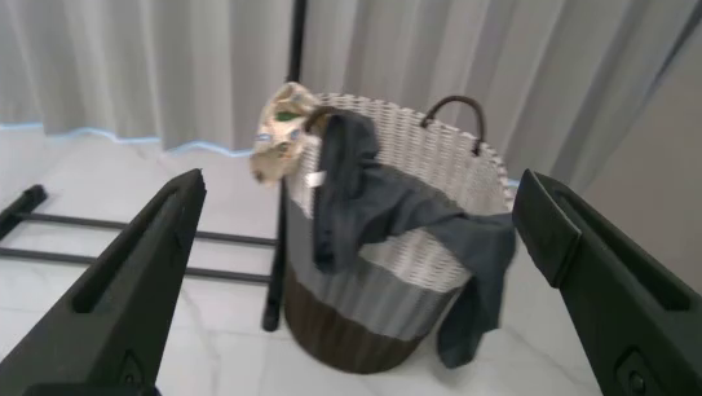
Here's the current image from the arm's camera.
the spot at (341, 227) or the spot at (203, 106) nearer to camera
Should be the spot at (341, 227).
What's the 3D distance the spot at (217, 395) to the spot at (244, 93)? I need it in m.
0.99 m
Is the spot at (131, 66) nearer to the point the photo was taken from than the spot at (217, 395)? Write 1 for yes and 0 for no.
0
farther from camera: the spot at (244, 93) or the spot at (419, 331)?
The spot at (244, 93), it's more distant.
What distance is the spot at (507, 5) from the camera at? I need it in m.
It's 1.28 m away.
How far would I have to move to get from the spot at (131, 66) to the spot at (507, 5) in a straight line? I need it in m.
It's about 1.23 m.
